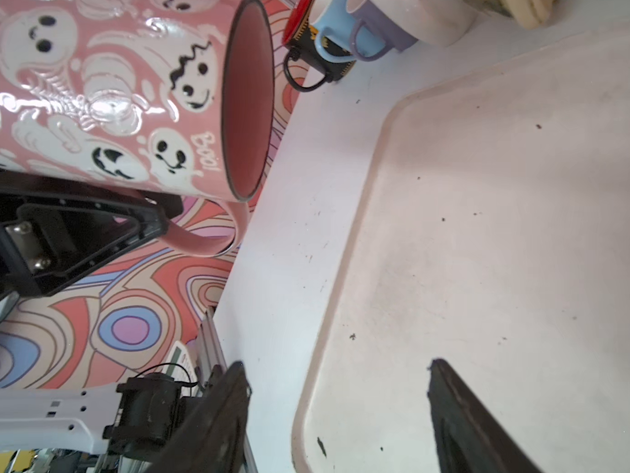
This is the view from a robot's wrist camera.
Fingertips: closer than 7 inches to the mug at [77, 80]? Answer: yes
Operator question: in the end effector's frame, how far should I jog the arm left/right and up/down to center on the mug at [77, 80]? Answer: 3.5 inches to the left, then 2.9 inches up
